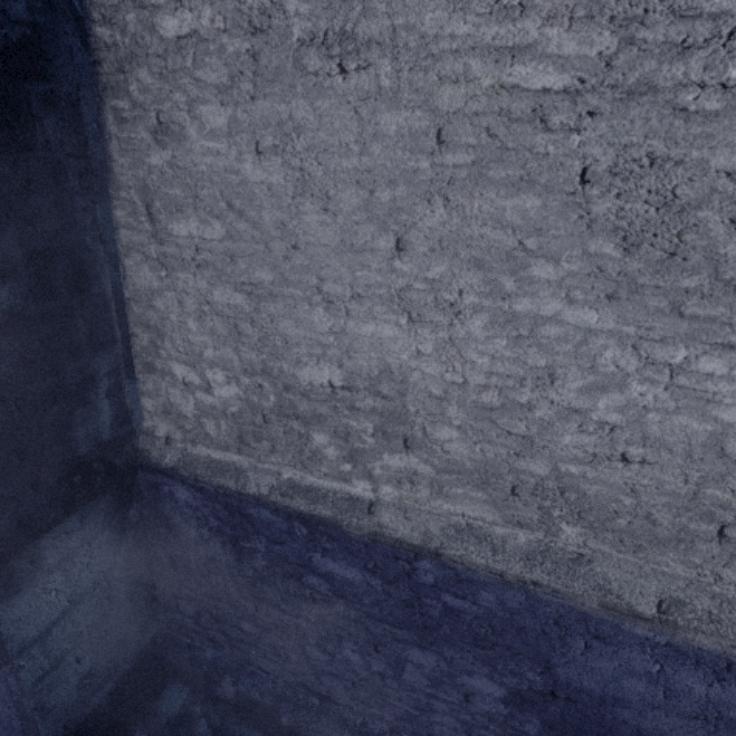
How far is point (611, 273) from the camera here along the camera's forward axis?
2.15 meters

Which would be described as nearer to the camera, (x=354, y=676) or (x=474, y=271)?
(x=474, y=271)

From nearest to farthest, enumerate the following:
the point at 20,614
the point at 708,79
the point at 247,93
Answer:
1. the point at 708,79
2. the point at 247,93
3. the point at 20,614

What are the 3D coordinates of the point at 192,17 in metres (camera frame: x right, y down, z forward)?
(-0.87, -1.75, 2.52)

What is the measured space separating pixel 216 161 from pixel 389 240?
42.9 inches

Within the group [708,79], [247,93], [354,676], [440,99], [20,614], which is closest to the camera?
[708,79]

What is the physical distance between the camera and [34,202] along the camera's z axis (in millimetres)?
2733

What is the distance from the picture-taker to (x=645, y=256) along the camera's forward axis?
2.08 meters

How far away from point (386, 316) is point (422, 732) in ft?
10.1

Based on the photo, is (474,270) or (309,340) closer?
(474,270)

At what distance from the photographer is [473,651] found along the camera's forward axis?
303cm

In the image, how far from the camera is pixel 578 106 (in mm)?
1991

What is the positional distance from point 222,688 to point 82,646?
1235 mm

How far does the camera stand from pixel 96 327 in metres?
3.25

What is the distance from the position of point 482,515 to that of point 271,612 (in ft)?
6.20

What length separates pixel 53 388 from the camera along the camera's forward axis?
3.05 m

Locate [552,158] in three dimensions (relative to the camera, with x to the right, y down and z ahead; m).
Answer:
(0.79, -0.89, 2.09)

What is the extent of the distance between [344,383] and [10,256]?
1.89 meters

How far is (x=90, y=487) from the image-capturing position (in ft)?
10.9

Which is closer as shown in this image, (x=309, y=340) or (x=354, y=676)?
(x=309, y=340)

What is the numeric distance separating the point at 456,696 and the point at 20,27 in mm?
4538

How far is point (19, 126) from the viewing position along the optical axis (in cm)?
259

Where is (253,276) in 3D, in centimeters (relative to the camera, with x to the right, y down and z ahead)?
(-66, -53, 291)
